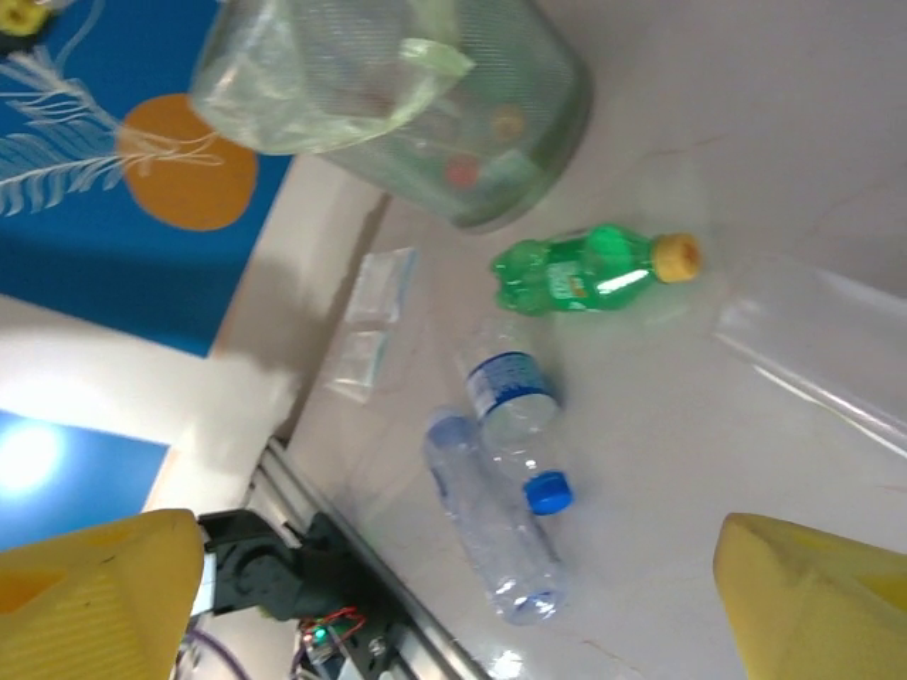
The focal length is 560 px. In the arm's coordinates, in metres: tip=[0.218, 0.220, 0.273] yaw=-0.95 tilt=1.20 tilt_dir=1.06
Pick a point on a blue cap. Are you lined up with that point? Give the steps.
Blue cap: at (549, 495)
Spot straight below the gripper: (885, 625)
Gap right in the picture ≈ -0.150 m
Gap up in the picture ≈ 0.080 m
Picture right, in the arm's axes = (cos(yaw), sin(yaw)) = (cos(-0.95), sin(-0.95)) = (0.582, -0.813)
Picture up, in the arm's axes = (-sin(yaw), cos(yaw)) = (0.813, 0.582)
Move = gap right * picture right + gap up * picture up = -0.150 * (0.582, -0.813) + 0.080 * (0.813, 0.582) = (-0.022, 0.169) m
New position = tip + move = (0.218, 0.220) + (-0.022, 0.169) = (0.196, 0.389) m
Distance to move = sqrt((-0.022)^2 + 0.169^2) = 0.170 m
Lined up (within 0.02 m)? 0.170 >= 0.02, so no
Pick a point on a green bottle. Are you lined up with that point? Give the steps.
Green bottle: at (597, 268)
Spot straight below the gripper: (885, 625)
Gap right in the picture ≈ -0.081 m
Gap up in the picture ≈ 0.214 m
Picture right, in the arm's axes = (cos(yaw), sin(yaw)) = (cos(-0.95), sin(-0.95)) = (0.582, -0.813)
Picture up, in the arm's axes = (-sin(yaw), cos(yaw)) = (0.813, 0.582)
Move = gap right * picture right + gap up * picture up = -0.081 * (0.582, -0.813) + 0.214 * (0.813, 0.582) = (0.127, 0.190) m
New position = tip + move = (0.218, 0.220) + (0.127, 0.190) = (0.345, 0.410) m
Distance to move = sqrt(0.127^2 + 0.190^2) = 0.229 m
Lined up (within 0.02 m)? 0.229 >= 0.02, so no
